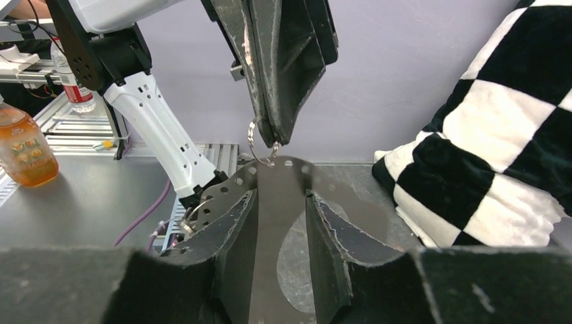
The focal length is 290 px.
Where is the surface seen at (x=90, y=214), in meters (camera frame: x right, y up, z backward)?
(-0.391, -0.105, -0.583)

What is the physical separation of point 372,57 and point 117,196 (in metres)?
0.657

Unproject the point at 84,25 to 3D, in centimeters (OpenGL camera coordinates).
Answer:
(-24.6, 16.9, -35.6)

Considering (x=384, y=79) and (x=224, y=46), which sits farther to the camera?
(x=384, y=79)

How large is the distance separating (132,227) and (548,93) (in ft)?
2.543

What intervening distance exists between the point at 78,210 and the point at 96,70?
35.0cm

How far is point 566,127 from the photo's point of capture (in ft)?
1.514

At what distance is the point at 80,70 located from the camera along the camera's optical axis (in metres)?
0.392

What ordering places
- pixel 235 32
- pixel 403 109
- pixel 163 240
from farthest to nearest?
pixel 403 109 > pixel 163 240 > pixel 235 32

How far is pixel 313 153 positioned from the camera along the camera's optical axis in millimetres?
855

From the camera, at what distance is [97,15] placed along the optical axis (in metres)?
0.341

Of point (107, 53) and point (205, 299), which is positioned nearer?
point (205, 299)

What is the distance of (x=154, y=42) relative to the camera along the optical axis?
0.624 meters

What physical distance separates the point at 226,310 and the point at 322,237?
0.034m

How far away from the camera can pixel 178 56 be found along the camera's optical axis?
64.8cm

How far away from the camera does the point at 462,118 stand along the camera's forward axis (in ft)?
1.866

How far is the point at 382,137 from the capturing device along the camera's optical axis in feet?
2.750
